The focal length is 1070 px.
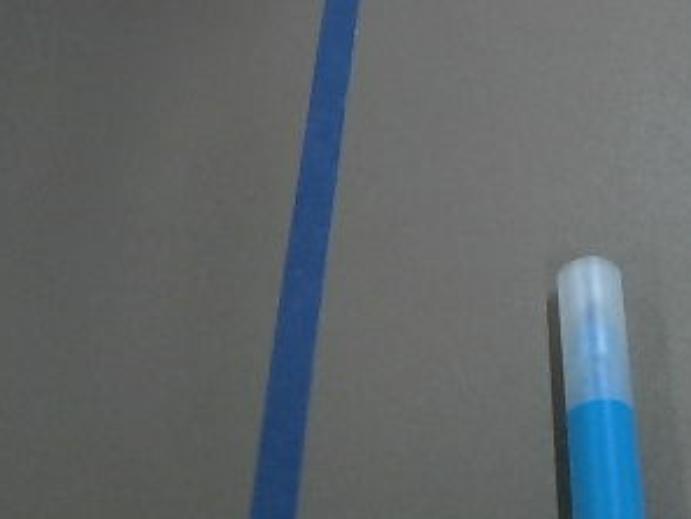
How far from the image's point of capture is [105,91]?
303 millimetres

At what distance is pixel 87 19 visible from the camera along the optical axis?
31.6cm

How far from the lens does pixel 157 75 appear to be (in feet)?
0.999

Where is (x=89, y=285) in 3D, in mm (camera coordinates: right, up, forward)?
(-62, -6, 275)

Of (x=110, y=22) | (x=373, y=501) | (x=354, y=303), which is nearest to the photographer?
(x=373, y=501)

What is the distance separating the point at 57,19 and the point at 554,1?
14.3 cm

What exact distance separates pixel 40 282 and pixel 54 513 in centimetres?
5.8

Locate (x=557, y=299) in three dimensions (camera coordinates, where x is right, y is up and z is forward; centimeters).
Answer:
(5.2, -1.0, 26.2)

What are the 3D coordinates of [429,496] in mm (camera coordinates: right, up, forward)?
(19, -52, 242)

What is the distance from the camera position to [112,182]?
289 millimetres

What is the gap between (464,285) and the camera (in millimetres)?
266

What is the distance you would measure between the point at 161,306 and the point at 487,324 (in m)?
0.079

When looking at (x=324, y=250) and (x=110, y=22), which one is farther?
(x=110, y=22)

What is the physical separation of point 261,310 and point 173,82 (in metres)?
0.076

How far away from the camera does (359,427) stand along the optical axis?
0.251 m

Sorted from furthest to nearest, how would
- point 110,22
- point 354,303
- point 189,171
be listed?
point 110,22 → point 189,171 → point 354,303

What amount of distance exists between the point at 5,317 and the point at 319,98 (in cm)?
9.6

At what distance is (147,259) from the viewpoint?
0.908 feet

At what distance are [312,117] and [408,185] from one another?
34 mm

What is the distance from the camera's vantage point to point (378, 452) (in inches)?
9.74

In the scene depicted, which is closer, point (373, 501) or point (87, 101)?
point (373, 501)

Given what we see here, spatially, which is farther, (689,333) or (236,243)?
(236,243)

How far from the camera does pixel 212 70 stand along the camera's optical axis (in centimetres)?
30.4
